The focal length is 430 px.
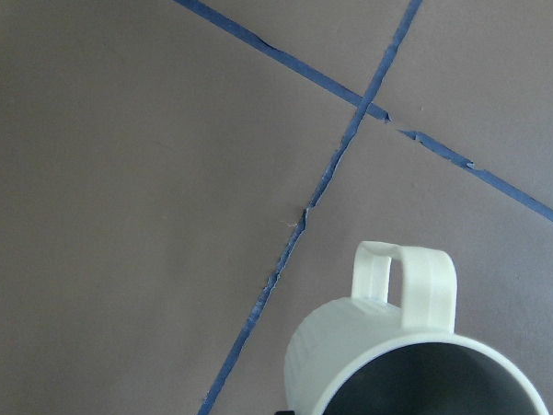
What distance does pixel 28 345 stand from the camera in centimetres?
36.4

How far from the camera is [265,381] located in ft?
1.34

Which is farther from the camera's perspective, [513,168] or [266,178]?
[513,168]

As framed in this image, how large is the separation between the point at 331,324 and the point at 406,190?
23.4cm

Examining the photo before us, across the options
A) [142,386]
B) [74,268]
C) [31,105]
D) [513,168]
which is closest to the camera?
[31,105]

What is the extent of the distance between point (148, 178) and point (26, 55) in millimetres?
132

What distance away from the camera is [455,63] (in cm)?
39.5

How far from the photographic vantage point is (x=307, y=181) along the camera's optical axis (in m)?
0.39

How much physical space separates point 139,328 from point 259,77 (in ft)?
0.80

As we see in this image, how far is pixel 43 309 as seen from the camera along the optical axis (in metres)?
0.36

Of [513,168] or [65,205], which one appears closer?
[65,205]

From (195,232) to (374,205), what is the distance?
6.59 inches

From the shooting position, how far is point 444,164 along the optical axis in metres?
0.41

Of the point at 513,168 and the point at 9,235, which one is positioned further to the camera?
the point at 513,168

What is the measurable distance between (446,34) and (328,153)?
0.15 meters

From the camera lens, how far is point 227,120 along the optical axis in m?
0.37

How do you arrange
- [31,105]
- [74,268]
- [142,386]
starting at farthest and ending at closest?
[142,386] > [74,268] > [31,105]

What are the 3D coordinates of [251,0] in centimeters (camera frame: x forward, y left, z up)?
(35.5, 2.1, 17.2)

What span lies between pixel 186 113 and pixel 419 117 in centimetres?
21.1

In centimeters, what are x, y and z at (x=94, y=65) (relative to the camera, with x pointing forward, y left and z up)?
(34.1, 14.6, 11.4)

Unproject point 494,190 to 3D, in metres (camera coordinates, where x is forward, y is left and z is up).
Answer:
(0.422, -0.214, 0.017)

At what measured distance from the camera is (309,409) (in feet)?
0.51

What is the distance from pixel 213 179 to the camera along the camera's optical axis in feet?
1.22
